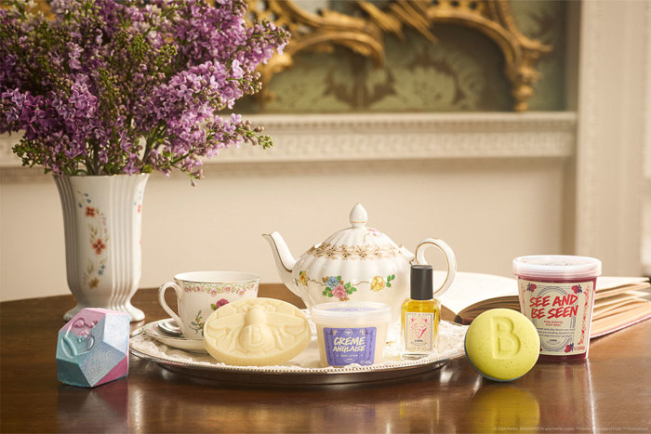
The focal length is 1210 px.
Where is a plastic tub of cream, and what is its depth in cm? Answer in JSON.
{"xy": [559, 301], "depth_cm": 120.3}
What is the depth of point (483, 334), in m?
1.14
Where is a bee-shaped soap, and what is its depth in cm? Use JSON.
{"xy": [256, 333], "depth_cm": 114.0}
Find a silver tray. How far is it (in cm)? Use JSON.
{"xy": [300, 363], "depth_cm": 116.2}
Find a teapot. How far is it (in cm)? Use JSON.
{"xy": [355, 267], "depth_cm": 123.0}
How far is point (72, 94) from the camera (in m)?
1.34
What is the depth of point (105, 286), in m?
1.45
